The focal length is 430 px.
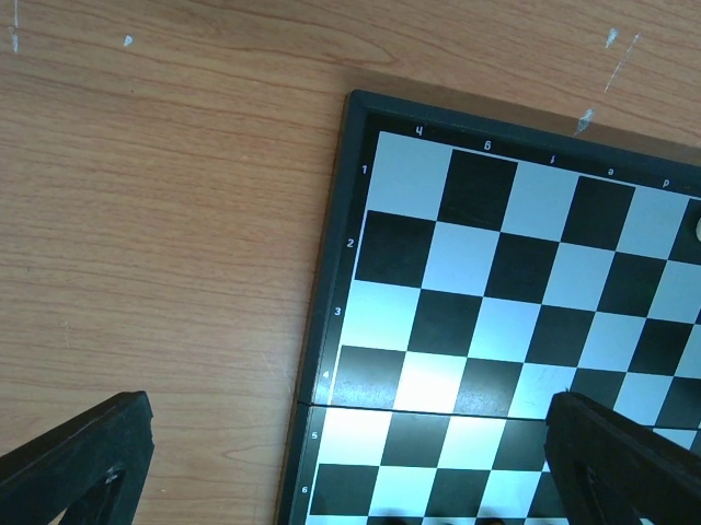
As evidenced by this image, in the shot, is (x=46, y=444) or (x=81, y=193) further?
(x=81, y=193)

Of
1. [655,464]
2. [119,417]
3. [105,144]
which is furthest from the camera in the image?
[105,144]

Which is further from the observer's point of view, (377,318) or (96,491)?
(377,318)

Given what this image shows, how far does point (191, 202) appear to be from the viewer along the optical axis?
186mm

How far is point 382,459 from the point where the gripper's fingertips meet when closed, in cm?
13.9

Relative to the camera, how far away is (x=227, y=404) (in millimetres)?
213

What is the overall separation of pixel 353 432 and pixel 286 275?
0.08 meters

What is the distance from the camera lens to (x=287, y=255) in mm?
199

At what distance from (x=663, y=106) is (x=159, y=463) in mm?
310

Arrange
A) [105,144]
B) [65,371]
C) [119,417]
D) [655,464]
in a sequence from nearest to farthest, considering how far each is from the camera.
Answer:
[655,464] < [119,417] < [105,144] < [65,371]

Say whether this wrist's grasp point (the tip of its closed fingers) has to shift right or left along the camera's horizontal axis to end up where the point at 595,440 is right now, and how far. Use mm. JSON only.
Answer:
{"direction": "right", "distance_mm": 44}

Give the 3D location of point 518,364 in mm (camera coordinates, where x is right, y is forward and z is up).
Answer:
(87, 215, -51)

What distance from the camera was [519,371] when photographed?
8.52 inches

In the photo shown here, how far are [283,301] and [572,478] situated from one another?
144 mm

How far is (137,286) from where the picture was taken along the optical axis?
19.1 cm

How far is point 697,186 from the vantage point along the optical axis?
0.21 m

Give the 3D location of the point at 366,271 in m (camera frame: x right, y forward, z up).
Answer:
(0.009, 0.190, -0.003)

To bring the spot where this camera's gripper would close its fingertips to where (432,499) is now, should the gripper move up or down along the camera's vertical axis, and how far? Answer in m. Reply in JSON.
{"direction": "down", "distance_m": 0.092}

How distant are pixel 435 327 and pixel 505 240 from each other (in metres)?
0.05

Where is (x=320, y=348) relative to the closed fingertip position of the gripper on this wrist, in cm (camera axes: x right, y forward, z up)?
(-1.3, 10.1, -0.4)

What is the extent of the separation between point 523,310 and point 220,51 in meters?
0.18

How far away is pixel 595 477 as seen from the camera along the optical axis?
8.0 cm

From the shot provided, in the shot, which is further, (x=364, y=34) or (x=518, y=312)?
(x=518, y=312)

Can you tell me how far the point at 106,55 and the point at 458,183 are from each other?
15.2 centimetres

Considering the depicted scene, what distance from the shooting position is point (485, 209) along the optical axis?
19.2 cm

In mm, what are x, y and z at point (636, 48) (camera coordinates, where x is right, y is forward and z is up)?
(138, 201, 103)

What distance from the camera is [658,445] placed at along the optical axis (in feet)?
0.22
